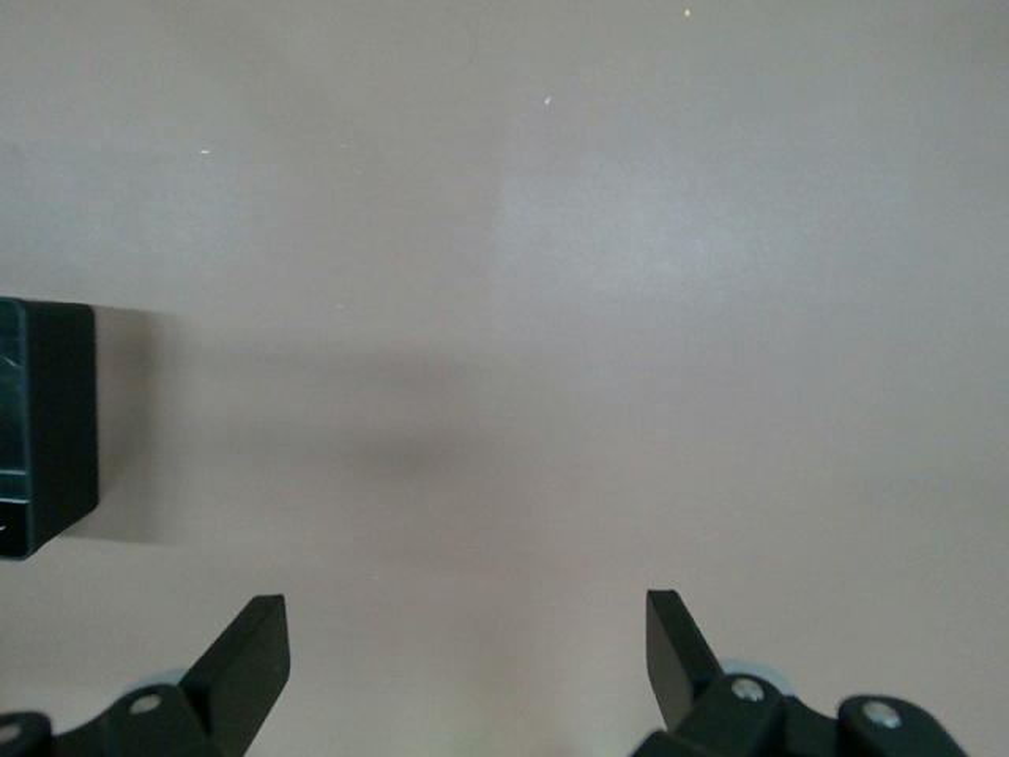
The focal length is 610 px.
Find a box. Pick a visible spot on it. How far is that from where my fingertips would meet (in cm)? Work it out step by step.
Where the fingertips would meet: at (468, 603), depth ~ 16.4 cm
Box: at (49, 426), depth ~ 55.5 cm
Ahead = object depth - fingertip depth = 55.5 - 16.4 = 39.1 cm
Right of the fingertips ~ -41.0 cm
Down from the fingertips ~ -1.8 cm
Straight-line distance = sqrt(ahead**2 + right**2 + down**2) = sqrt(39.1**2 + (-41.0)**2 + (-1.8)**2) = 56.7 cm
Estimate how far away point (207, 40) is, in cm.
58.1
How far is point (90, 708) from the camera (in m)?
0.692
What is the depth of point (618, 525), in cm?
63.7
